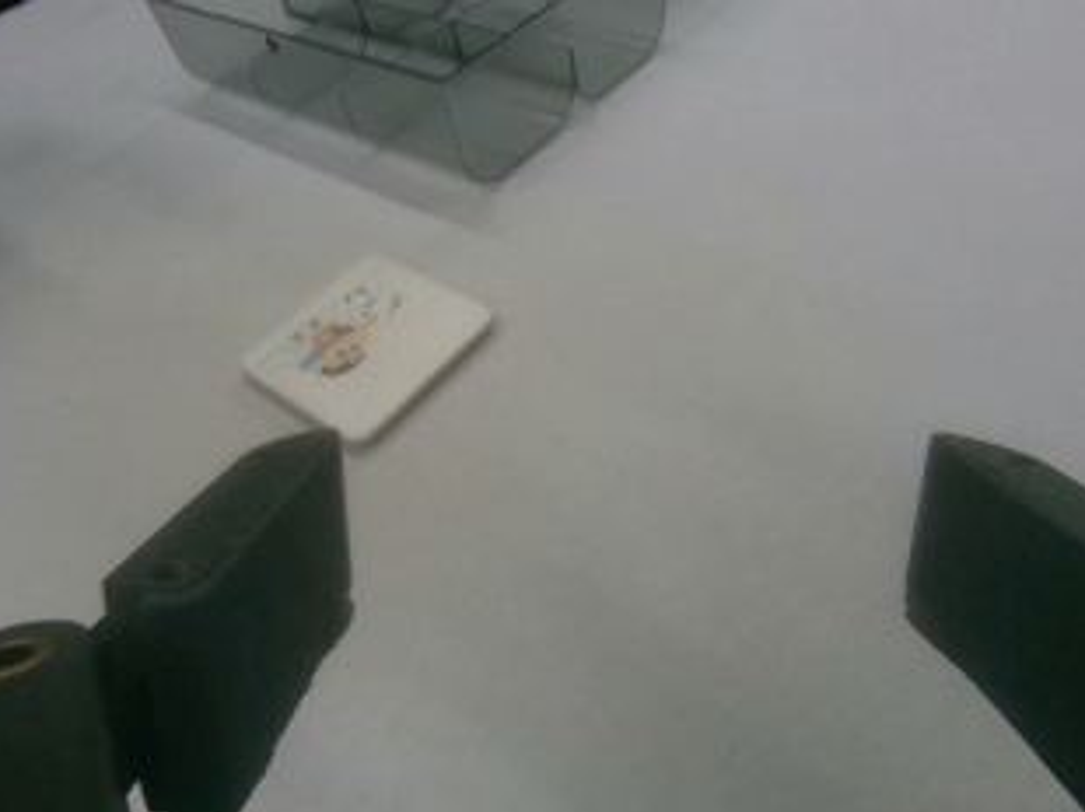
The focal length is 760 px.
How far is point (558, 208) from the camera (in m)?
0.26
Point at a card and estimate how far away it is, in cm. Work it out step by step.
Pixel: (365, 348)
Opposite edges: (294, 411), (435, 280)
Size in pixels = √((435 − 294)² + (411 − 280)²) = 192 px
Physical size ≈ 6.0 cm
Depth = focal length × physical size / size in pixels = 760 × 6.0 / 192 = 23.8 cm
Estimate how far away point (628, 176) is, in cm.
26.8
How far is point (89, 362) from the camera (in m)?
0.25
